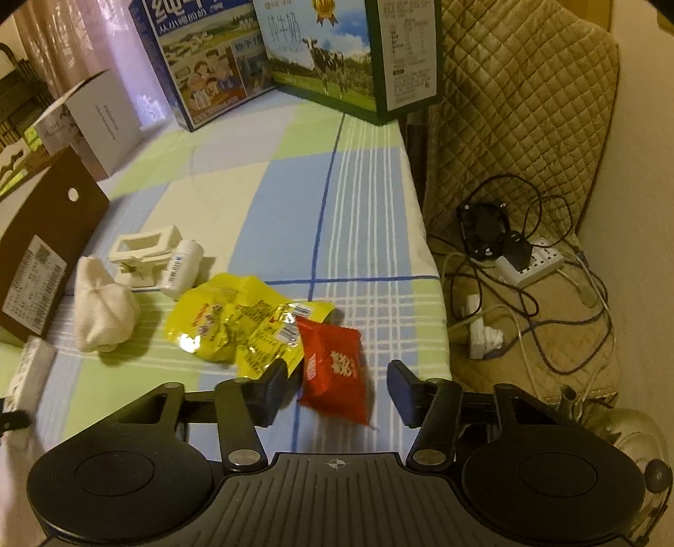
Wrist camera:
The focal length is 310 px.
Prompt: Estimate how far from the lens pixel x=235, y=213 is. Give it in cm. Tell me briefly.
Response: Close to 29.9 centimeters.

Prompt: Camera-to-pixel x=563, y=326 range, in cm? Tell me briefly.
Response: Maybe 49.5 centimeters.

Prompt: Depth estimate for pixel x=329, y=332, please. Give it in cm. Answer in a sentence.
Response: It's about 18.2 centimeters away.

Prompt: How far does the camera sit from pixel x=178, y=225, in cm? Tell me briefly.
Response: Depth: 30.7 centimeters.

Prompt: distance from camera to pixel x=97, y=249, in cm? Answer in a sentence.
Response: It's roughly 31.9 centimeters from the lens.

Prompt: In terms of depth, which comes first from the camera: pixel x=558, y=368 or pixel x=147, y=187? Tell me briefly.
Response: Pixel x=147, y=187, by the look of it.

